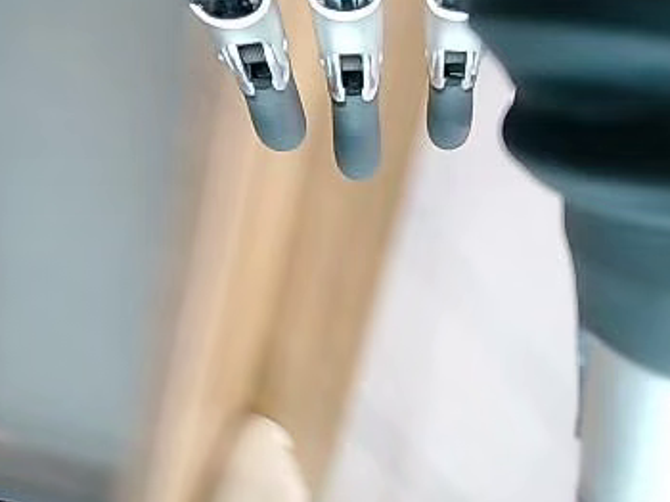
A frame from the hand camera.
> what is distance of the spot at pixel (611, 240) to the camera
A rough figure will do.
58 millimeters
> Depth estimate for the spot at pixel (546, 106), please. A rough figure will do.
56 millimeters
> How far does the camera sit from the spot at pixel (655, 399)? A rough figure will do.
61 millimeters
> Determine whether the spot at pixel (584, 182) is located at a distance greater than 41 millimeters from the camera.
yes
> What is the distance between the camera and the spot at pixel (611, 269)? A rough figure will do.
58 millimeters
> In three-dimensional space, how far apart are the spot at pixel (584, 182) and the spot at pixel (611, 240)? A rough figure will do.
8 millimeters
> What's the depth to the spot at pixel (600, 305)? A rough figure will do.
62 millimeters
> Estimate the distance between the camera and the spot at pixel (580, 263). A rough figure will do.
64 millimeters
